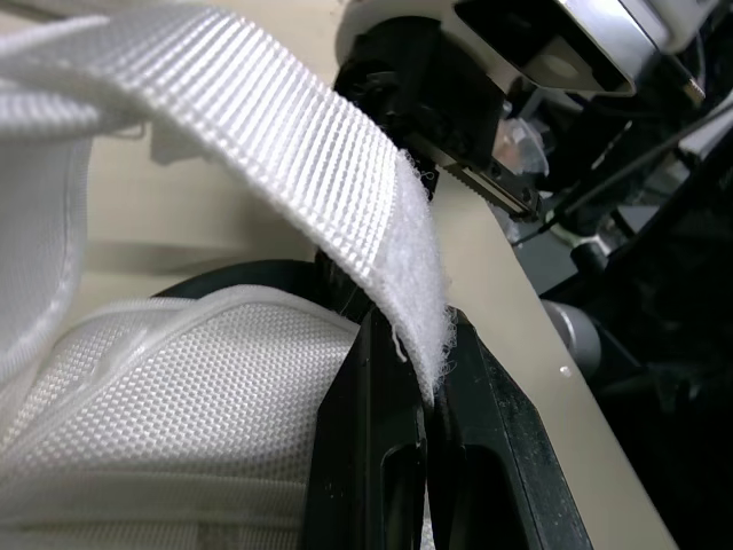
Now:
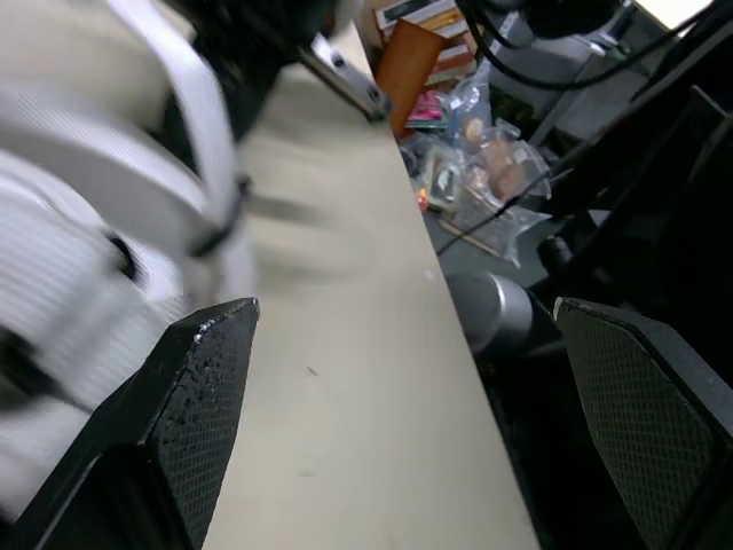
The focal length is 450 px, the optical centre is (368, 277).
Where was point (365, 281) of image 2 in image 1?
hidden
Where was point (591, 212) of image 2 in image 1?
[621, 210]
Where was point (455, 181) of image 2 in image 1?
hidden
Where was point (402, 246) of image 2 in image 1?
[524, 330]
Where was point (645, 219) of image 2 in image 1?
[693, 227]
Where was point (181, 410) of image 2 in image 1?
on the gripper
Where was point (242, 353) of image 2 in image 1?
on the gripper
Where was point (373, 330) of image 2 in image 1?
hidden
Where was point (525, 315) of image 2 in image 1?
[592, 344]
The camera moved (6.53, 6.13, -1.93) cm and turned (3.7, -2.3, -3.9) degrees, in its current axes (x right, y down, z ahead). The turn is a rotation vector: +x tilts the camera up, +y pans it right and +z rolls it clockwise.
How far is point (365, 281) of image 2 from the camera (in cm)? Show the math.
Same point in image 1: hidden, so can't triangulate
Depth ≈ 20.7 cm
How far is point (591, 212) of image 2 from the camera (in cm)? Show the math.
Same point in image 1: (621, 210)
Lens distortion: small
With the camera's turn undone = (621, 210) rotated by (-3.7, 2.3, 3.9) degrees = (647, 256)
Disparity in x = 647 − 591 = 56 px
Pixels from centre = 647 − 368 = 279 px
Depth = (focal length × move right − pixels from centre × move ahead) ÷ disparity = (450 × 6.53 − 279 × (-1.93)) ÷ 56 = (2938.5 − (-538.47)) ÷ 56 = 3476.97 ÷ 56 = 62.1 cm
